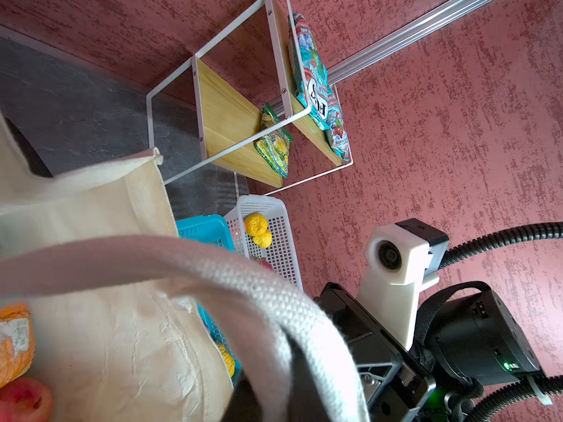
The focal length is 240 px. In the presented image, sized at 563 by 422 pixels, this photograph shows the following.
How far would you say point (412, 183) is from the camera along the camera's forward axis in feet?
2.181

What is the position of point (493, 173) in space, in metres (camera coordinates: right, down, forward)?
(0.514, -0.085, 0.592)

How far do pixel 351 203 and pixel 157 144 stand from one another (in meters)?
0.551

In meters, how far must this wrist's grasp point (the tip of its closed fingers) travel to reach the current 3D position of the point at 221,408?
0.214

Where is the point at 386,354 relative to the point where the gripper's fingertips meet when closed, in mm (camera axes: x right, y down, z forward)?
(75, 41, 70)

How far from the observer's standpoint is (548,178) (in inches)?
21.76

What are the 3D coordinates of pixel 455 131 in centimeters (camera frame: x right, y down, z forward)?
(44.2, -18.9, 61.8)

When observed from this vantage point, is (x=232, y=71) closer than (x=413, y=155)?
Yes

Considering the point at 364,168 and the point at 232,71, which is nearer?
the point at 232,71

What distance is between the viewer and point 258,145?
0.568m

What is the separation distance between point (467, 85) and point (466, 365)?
64.9 cm

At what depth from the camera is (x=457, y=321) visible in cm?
21.0

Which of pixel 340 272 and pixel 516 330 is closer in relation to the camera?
pixel 516 330

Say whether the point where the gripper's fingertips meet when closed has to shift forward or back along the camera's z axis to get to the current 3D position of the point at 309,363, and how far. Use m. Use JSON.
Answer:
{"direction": "back", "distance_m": 0.023}

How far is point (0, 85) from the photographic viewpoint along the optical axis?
0.311 m

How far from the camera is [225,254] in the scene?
7.2 cm

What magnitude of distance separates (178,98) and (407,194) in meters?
0.664

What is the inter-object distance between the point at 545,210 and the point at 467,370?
58.0 centimetres

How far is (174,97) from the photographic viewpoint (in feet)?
1.957

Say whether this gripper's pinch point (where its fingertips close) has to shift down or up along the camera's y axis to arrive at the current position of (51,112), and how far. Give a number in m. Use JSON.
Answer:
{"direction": "up", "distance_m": 0.194}

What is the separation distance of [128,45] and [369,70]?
1.982ft

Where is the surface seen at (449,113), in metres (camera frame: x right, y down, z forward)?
(0.428, -0.234, 0.620)

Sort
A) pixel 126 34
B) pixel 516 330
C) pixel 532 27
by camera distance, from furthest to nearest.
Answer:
pixel 532 27 → pixel 126 34 → pixel 516 330

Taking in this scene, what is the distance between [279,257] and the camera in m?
0.773

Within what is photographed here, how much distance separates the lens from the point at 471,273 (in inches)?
24.61

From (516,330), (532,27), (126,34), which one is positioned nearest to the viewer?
(516,330)

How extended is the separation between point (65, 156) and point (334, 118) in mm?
460
